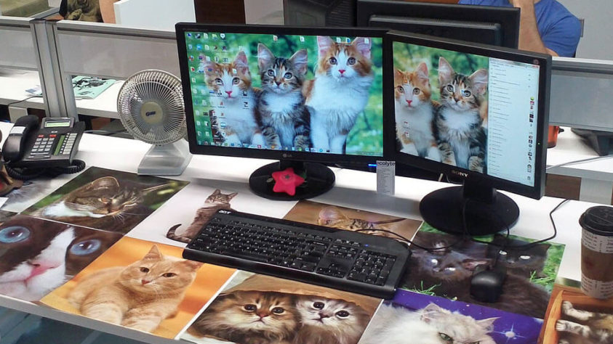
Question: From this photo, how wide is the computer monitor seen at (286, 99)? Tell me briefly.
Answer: The computer monitor seen at (286, 99): about 0.47 m.

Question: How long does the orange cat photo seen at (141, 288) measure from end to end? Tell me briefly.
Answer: 0.36 m end to end.

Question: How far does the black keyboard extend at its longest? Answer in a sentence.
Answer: It's about 0.42 m long.

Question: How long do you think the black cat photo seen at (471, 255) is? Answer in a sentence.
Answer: It's about 0.28 m long.

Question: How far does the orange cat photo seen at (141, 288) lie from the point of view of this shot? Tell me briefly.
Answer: Close to 2.15 m.

